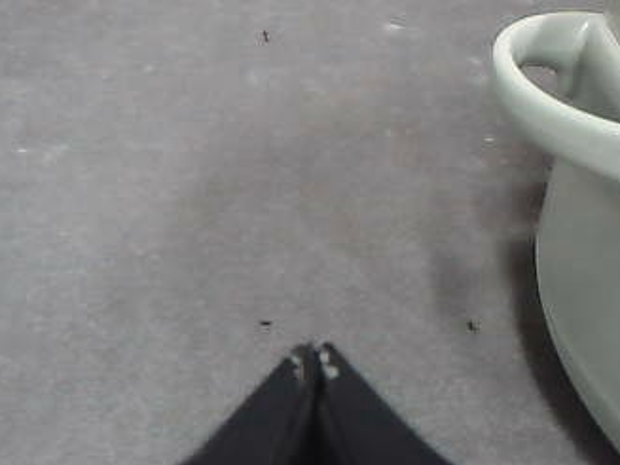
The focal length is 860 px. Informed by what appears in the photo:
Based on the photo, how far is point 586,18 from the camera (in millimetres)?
228

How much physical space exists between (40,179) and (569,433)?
0.246m

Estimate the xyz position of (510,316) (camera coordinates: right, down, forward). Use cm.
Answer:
(7.3, 3.0, 31.5)

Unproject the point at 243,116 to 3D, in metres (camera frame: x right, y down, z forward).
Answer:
(-0.034, -0.059, 0.433)

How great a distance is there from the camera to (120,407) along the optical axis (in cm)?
28.0

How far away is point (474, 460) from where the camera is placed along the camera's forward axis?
0.869 feet

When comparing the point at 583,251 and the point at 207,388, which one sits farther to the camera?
the point at 207,388

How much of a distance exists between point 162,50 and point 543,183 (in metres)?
0.234

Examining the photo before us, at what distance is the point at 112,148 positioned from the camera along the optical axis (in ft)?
1.333

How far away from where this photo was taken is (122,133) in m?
0.418

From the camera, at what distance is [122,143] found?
41.1 cm

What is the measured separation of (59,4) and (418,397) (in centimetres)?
38.3

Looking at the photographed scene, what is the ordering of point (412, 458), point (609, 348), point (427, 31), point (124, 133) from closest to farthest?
point (412, 458) → point (609, 348) → point (124, 133) → point (427, 31)

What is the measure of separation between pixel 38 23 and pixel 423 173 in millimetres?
274

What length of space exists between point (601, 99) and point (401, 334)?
122 millimetres

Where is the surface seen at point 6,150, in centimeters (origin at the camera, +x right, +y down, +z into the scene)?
(-14.2, -3.8, 40.4)

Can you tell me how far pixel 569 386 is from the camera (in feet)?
0.948

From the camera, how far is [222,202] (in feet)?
1.222

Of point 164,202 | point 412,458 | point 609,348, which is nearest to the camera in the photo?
point 412,458

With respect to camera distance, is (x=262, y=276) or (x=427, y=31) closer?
(x=262, y=276)

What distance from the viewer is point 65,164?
395 mm

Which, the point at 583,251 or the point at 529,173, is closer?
the point at 583,251

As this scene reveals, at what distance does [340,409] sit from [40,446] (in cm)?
18.8
